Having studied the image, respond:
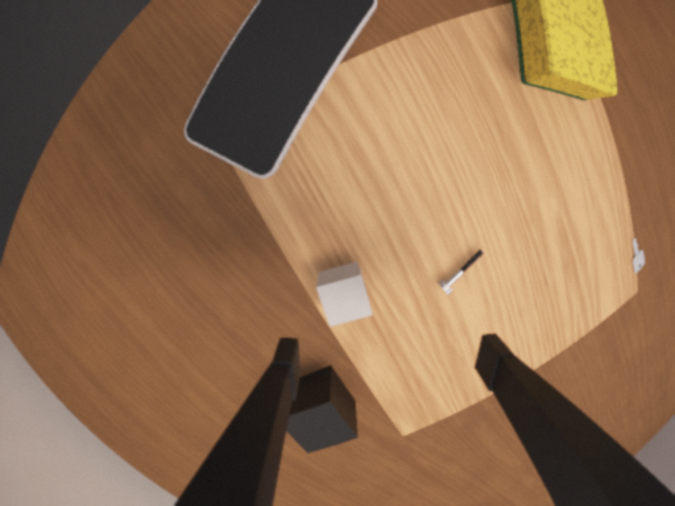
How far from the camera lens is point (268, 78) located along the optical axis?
173 millimetres

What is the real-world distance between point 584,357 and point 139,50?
0.489 meters

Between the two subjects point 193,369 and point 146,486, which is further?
point 146,486

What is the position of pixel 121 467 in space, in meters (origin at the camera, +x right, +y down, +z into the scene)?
(-0.314, 0.312, 0.306)

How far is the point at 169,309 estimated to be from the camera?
225mm

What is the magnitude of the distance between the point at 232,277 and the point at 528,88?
25.7 centimetres

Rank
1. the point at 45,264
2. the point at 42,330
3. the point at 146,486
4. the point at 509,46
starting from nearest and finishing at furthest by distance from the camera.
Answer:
1. the point at 509,46
2. the point at 45,264
3. the point at 42,330
4. the point at 146,486

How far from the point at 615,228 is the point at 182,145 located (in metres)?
0.362

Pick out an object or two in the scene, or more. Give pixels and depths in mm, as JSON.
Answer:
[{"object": "bolt", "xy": [459, 272], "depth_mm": 207}, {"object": "sponge", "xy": [564, 48], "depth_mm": 133}, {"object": "block", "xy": [343, 294], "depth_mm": 190}, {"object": "phone", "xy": [273, 79], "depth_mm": 173}, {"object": "cube", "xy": [322, 411], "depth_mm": 198}, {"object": "key", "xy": [637, 257], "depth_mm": 209}]

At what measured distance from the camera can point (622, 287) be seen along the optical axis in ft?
0.727

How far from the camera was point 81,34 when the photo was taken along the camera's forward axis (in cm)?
76.9

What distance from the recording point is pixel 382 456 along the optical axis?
270mm

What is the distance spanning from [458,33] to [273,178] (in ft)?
0.539

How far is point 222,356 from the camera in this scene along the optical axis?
9.30 inches

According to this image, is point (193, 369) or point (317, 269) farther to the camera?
point (193, 369)

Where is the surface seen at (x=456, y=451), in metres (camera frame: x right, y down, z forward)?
(0.127, 0.211, 0.272)

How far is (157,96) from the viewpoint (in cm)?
18.1

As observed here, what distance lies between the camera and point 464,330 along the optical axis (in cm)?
22.9
